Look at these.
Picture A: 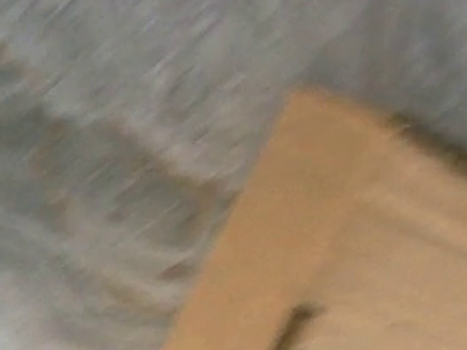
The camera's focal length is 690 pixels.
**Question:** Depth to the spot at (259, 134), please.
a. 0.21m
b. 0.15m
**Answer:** a

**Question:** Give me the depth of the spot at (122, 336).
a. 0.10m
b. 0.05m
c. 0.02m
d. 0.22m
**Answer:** d

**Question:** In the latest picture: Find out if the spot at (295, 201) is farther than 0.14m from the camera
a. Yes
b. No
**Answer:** a

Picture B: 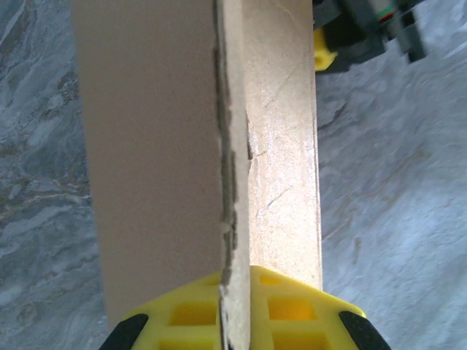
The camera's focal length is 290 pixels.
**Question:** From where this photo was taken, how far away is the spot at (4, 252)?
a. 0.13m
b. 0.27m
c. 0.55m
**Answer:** b

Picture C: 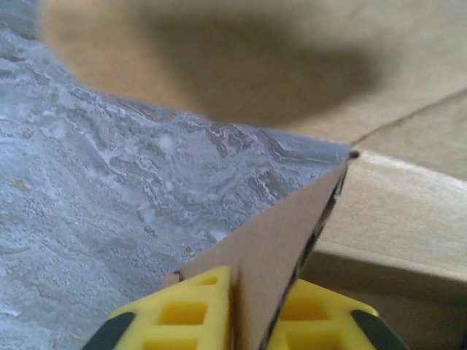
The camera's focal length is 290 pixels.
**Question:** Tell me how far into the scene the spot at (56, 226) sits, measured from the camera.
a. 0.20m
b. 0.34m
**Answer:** a

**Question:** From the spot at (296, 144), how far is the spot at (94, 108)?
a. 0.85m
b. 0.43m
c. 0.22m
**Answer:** c

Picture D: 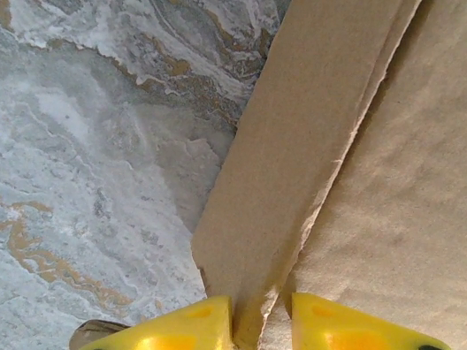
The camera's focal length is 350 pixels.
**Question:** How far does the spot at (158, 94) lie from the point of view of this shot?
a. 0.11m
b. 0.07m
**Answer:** a

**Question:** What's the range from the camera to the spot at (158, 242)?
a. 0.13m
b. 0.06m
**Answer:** a

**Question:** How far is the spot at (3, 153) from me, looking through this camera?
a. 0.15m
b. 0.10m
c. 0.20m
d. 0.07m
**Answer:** b

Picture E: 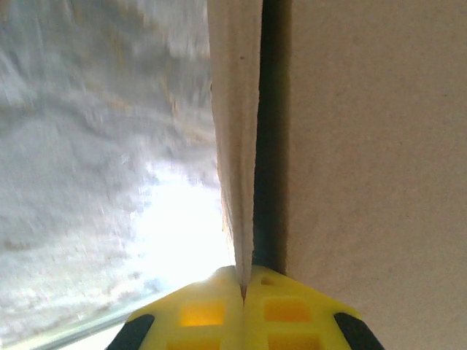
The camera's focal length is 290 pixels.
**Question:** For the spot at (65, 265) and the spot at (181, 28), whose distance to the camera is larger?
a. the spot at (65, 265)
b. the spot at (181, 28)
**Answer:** a

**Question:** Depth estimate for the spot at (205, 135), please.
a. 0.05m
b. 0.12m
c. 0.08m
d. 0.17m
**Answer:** d

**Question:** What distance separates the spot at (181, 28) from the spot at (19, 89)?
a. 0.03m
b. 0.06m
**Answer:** b

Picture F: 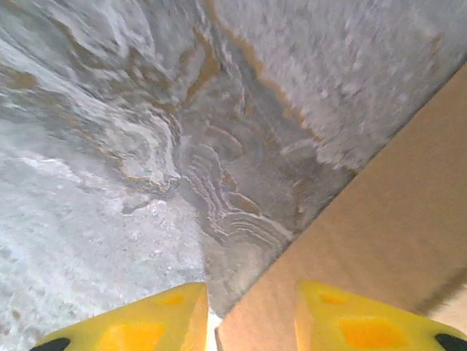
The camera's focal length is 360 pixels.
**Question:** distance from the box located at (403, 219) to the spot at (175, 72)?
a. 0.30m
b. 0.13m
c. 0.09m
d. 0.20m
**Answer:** c

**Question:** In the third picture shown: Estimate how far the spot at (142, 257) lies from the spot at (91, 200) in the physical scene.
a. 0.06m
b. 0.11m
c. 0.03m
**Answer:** a

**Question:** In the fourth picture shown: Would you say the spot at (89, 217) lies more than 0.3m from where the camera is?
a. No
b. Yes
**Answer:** a

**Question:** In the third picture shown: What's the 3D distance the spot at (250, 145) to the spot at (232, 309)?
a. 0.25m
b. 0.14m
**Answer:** a

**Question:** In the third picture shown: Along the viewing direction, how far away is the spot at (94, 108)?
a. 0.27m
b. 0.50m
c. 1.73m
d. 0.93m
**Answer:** a

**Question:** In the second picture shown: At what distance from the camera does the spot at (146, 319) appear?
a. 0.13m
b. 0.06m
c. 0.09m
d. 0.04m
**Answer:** b

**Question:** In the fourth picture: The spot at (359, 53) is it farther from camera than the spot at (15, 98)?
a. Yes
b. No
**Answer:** b

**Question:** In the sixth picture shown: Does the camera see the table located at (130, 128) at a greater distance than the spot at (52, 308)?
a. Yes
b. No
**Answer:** b

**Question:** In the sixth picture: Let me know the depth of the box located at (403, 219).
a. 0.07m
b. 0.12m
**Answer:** b

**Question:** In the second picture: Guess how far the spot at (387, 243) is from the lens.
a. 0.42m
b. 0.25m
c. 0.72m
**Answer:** b

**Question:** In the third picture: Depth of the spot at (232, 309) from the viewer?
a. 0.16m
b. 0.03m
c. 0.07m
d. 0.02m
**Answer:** c

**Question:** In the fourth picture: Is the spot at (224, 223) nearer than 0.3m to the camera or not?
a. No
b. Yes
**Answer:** b

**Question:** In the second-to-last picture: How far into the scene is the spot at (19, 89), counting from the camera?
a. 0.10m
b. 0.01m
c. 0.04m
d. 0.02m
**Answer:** a

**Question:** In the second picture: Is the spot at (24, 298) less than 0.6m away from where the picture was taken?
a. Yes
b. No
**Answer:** a

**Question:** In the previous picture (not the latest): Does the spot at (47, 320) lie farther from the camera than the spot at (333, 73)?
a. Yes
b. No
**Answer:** a

